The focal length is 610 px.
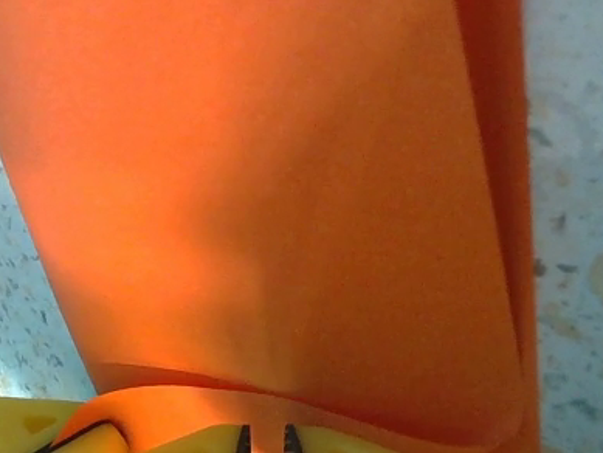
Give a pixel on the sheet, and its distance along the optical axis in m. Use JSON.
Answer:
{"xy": [228, 131], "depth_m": 0.084}

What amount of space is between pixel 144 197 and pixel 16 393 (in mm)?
102

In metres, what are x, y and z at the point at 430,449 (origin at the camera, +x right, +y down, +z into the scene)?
(0.017, 0.029, 0.081)

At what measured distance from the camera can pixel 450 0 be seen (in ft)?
0.201

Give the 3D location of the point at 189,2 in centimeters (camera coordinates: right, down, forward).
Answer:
(-1.5, -3.0, 8.0)

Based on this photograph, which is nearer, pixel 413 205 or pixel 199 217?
pixel 413 205

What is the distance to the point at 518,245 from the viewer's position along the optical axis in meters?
0.066

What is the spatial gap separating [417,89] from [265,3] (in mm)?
22

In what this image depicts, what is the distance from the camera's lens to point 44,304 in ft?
0.454

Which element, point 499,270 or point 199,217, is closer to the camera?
point 499,270

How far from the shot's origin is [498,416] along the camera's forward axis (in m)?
0.074

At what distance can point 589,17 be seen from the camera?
0.056 m

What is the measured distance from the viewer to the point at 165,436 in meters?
0.118

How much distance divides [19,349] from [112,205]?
0.244 feet

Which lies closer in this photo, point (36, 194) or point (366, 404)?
point (366, 404)

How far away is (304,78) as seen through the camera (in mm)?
74

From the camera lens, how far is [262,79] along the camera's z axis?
0.077m

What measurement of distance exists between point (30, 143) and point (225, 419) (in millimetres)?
65
